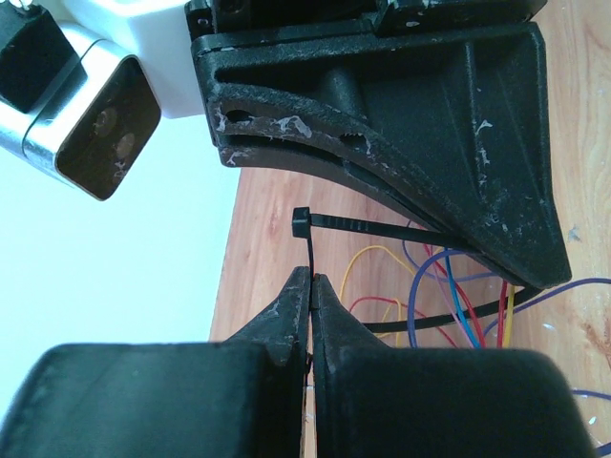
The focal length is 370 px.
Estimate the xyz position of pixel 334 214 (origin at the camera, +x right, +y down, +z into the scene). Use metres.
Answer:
(0.024, -0.019, 0.391)

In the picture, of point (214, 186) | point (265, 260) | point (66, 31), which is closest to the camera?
point (66, 31)

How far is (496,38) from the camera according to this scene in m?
0.107

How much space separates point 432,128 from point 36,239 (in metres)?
0.550

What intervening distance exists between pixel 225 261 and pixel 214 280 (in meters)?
0.042

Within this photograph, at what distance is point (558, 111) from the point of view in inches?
8.95

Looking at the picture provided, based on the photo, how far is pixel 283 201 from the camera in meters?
0.496

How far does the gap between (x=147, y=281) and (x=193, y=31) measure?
519 mm

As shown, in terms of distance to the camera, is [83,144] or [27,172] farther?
[27,172]

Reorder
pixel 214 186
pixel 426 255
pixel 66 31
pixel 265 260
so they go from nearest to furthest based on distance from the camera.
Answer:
pixel 66 31 < pixel 426 255 < pixel 265 260 < pixel 214 186

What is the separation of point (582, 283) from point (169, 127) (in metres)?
0.613

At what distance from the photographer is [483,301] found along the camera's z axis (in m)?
0.232

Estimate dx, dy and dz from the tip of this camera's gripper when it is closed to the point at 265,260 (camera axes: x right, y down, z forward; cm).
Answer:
(-5.9, 1.7, 33.8)

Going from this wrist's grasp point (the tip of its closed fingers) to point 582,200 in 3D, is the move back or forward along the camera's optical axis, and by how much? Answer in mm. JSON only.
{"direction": "forward", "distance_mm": 53}

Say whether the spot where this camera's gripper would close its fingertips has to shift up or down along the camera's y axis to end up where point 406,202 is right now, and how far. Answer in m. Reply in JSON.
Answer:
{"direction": "up", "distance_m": 0.028}

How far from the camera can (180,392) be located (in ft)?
0.102

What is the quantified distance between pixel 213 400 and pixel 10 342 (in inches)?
22.32

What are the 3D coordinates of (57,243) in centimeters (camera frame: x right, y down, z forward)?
(-34.4, 1.5, 50.0)

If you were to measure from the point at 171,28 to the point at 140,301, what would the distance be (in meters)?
0.516

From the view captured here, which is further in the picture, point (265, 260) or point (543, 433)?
point (265, 260)

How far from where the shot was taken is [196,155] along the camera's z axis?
0.643 m

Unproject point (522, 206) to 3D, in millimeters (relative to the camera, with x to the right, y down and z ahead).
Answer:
(66, -8, 115)

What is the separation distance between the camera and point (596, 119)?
208 millimetres

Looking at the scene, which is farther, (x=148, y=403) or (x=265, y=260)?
(x=265, y=260)

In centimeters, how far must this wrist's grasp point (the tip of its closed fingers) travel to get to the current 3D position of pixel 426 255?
15.6

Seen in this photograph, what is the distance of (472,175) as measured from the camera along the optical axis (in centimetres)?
11.3

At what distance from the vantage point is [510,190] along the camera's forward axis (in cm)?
11.5
